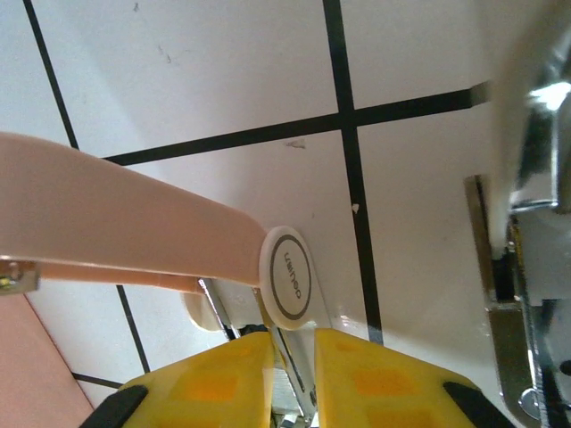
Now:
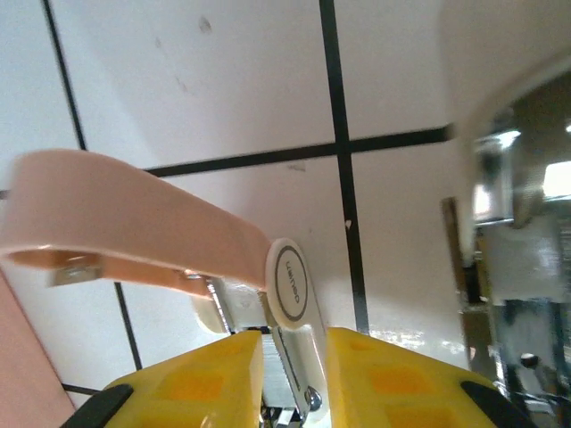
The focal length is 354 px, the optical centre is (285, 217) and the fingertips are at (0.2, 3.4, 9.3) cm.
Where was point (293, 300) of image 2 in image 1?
[293, 295]
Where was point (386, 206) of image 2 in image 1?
[399, 187]
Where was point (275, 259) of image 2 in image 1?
[271, 250]
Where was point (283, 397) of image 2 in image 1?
[285, 397]
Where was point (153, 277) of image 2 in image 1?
[133, 276]
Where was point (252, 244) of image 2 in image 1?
[243, 237]
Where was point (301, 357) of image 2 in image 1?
[306, 356]
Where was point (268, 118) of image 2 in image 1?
[261, 88]
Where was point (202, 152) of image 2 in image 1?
[191, 131]
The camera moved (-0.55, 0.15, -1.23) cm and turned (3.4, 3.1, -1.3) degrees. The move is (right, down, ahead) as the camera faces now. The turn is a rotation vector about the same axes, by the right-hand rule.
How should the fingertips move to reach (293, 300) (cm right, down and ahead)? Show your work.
Same point in image 1: (293, 295)
Lens distortion: small
Without the rotation = (293, 295) rotated by (-3.4, -3.1, 1.3) degrees = (272, 317)
Shift in x = 272 - 293 = -21 px
Pixels from centre = 272 - 285 = -13 px
Depth = (focal length × move right - pixels from centre × move ahead) / shift = (354 × (-0.55) - (-13) × (-1.23)) / (-21) = (-194.7 - 15.99) / (-21) = -210.69 / (-21) = 10.0 cm
Right of the camera = (x - centre x) × depth / focal length = (293 - 285) × 10.0 / 354 = 0.2 cm
Down from the camera = (y - centre y) × depth / focal length = (300 - 217) × 10.0 / 354 = 2.3 cm
Offset = (right, down, depth) - fingertips = (0.2, 2.3, 10.0) - (0.2, 3.4, 9.3) = (0.0, -1.1, 0.7) cm
Would the fingertips close on that exact spot? maybe
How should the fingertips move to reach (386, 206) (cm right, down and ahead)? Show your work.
Same point in image 1: (399, 187)
Lens distortion: small
Without the rotation = (399, 187) rotated by (-3.4, -3.1, 1.3) degrees = (378, 211)
Shift in x = 378 - 386 = -8 px, too small to triangulate
Estimated depth ≈ 9.9 cm
Right of the camera = (x - centre x) × depth / focal length = (386 - 285) × 9.9 / 354 = 2.8 cm
Down from the camera = (y - centre y) × depth / focal length = (206 - 217) × 9.9 / 354 = -0.3 cm
Offset = (right, down, depth) - fingertips = (2.8, -0.3, 9.9) - (0.2, 3.4, 9.3) = (2.6, -3.7, 0.6) cm
Would the fingertips close on that exact spot? no
